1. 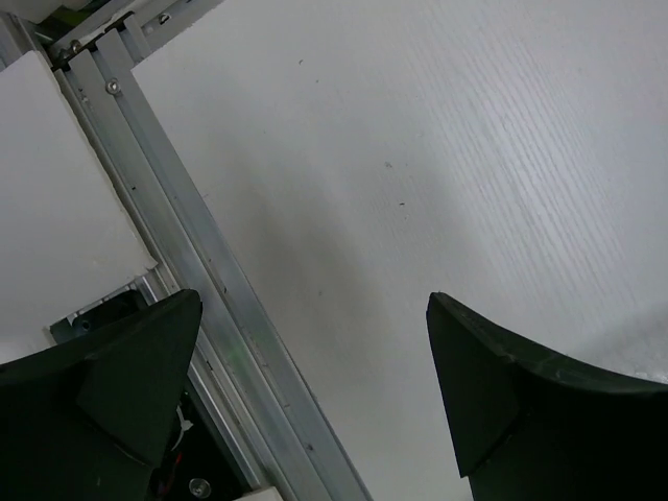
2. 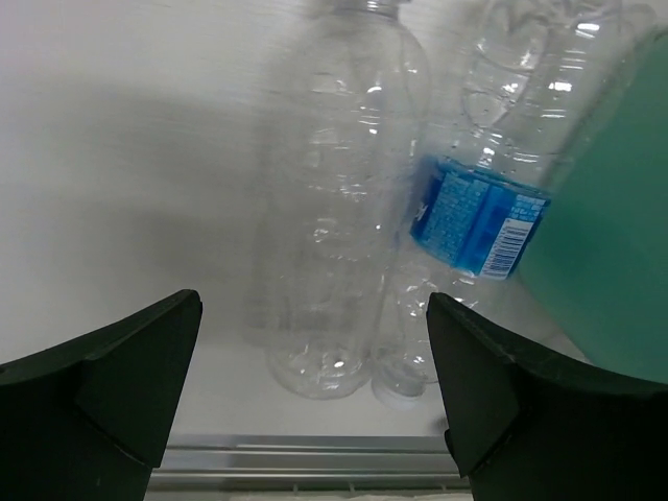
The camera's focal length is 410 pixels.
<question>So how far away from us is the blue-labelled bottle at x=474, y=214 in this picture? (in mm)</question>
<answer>194</answer>
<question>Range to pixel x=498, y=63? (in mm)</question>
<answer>207</answer>
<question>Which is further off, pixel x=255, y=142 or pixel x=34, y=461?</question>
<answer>pixel x=255, y=142</answer>
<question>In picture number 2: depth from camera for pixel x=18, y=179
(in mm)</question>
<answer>198</answer>
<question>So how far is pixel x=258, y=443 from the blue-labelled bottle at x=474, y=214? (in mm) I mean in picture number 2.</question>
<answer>237</answer>
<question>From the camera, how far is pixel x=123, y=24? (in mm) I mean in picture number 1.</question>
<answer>316</answer>
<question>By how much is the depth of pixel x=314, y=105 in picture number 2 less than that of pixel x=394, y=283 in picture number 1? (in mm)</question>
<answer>90</answer>
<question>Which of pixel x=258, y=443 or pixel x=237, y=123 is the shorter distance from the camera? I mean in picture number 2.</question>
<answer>pixel x=237, y=123</answer>
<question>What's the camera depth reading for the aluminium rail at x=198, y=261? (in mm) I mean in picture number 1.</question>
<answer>324</answer>
